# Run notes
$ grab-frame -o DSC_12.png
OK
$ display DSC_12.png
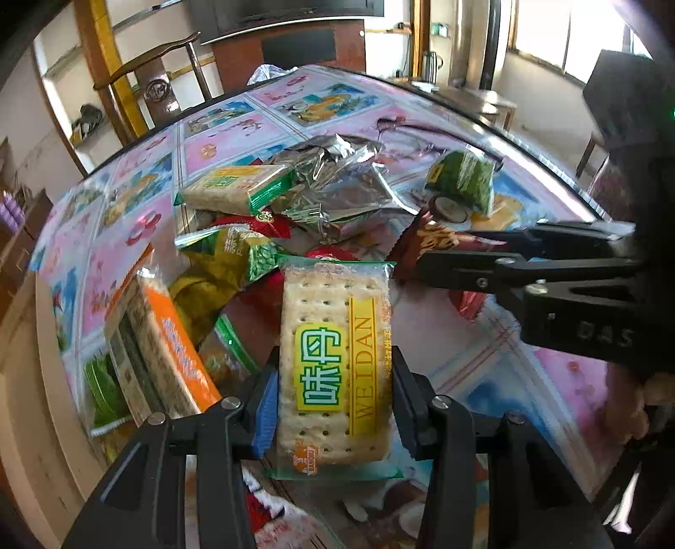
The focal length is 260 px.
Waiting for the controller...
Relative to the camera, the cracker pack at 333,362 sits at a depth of 0.099 m.
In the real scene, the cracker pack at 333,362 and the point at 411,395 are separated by 0.034 m, point to point.
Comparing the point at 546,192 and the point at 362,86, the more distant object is the point at 362,86.
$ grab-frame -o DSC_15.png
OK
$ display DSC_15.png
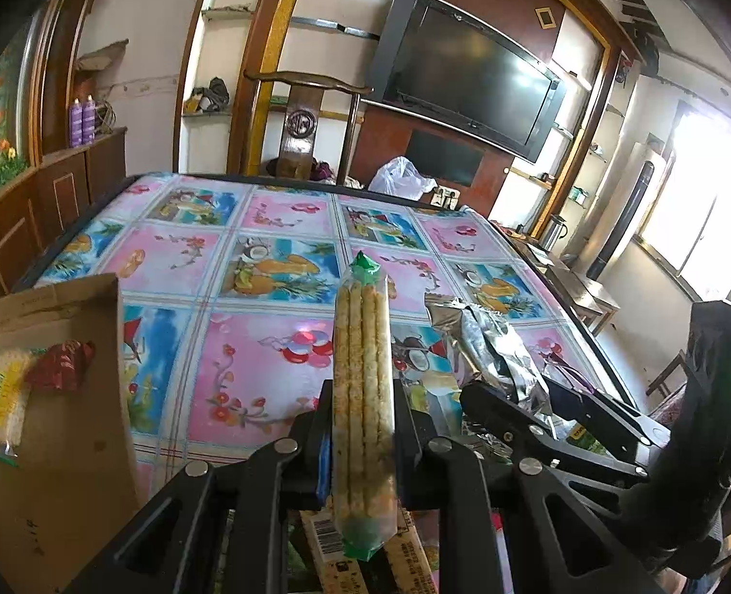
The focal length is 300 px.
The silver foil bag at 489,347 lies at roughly 0.152 m from the camera.
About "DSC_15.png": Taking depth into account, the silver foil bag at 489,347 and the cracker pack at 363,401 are 0.087 m apart.
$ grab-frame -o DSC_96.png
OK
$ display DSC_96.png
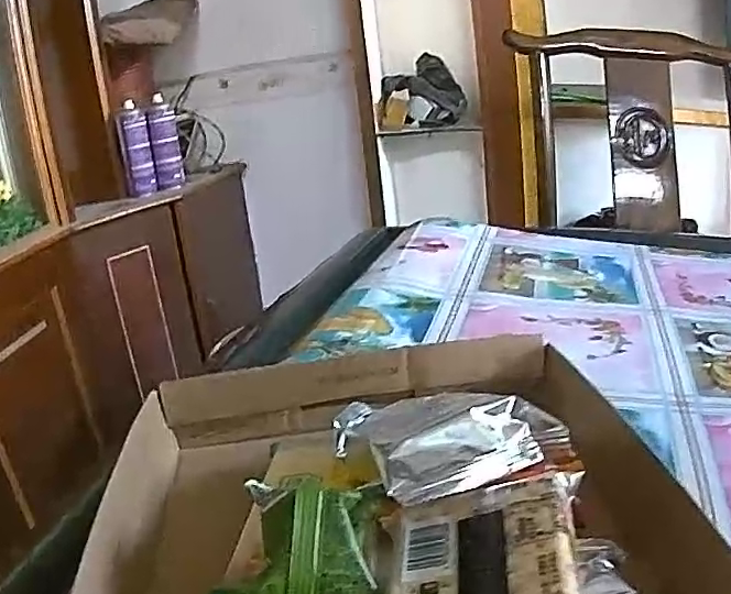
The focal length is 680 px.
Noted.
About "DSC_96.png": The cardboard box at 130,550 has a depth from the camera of 0.235 m.
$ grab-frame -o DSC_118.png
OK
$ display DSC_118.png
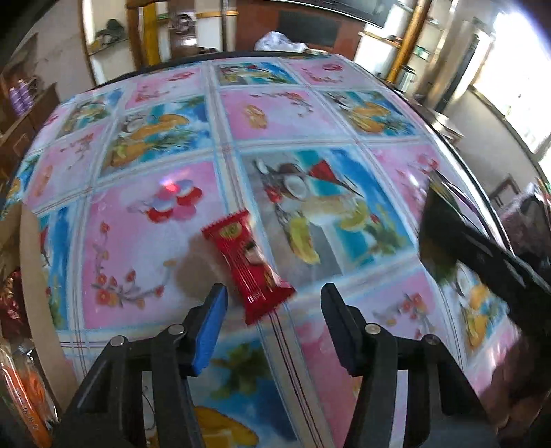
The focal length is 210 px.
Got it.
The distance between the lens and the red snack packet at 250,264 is 0.118 m.
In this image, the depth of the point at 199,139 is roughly 0.188 m.
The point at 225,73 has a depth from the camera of 0.280 m.
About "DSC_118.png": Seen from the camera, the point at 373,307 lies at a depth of 0.133 m.
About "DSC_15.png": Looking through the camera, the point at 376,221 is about 0.483 m away.
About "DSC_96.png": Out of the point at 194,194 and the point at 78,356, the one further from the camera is the point at 194,194.
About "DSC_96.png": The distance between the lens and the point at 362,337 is 0.448 m.
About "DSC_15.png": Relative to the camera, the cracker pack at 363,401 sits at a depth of 0.101 m.
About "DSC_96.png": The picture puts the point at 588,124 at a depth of 1.525 m.
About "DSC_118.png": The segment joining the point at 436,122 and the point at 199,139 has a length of 1.772 m.
